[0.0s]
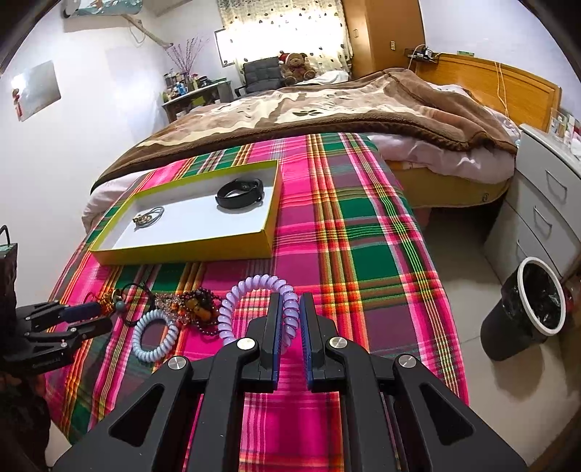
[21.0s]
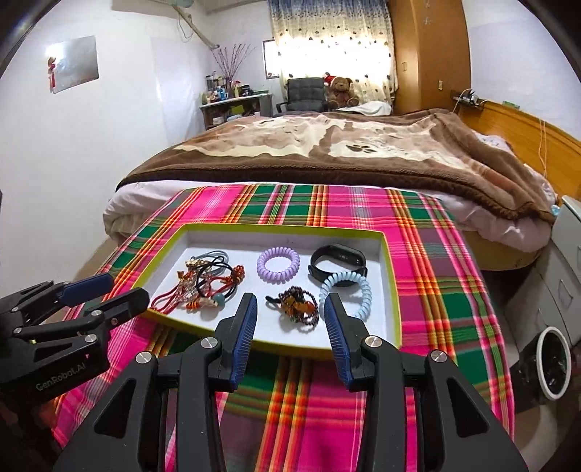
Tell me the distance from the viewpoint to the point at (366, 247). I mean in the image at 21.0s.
262 mm.
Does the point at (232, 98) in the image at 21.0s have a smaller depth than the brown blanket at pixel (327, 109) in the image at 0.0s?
Nope.
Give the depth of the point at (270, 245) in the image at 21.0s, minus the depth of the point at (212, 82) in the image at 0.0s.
-1698 mm.
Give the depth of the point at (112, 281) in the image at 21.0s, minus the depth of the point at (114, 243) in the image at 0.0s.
-129 mm.
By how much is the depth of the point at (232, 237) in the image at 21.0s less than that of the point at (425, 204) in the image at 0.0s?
309 mm.
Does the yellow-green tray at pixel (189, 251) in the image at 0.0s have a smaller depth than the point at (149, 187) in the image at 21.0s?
Yep.
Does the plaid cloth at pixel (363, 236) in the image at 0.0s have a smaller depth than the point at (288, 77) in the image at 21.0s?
Yep.
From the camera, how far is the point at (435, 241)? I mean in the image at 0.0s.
768 mm.
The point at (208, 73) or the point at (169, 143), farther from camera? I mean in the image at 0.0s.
The point at (208, 73).
